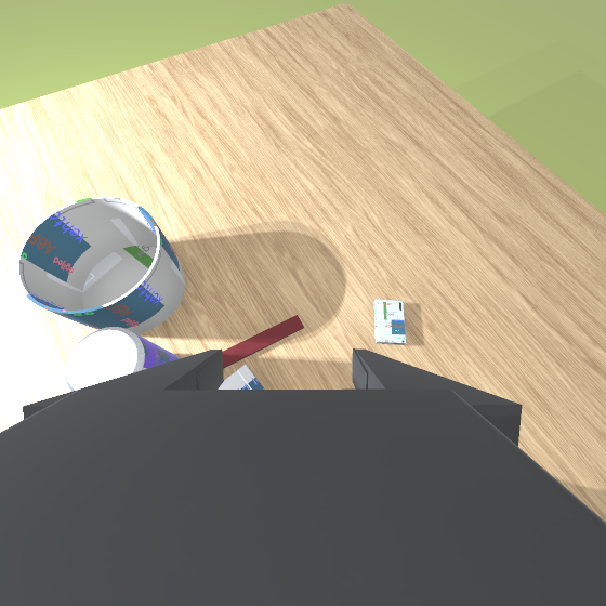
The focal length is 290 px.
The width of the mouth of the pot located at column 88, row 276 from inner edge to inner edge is 14.1cm.
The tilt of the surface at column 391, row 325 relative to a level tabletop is 0 deg.
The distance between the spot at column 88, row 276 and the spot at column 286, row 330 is 28.9cm.
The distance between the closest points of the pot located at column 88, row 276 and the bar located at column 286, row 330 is 8.0cm.
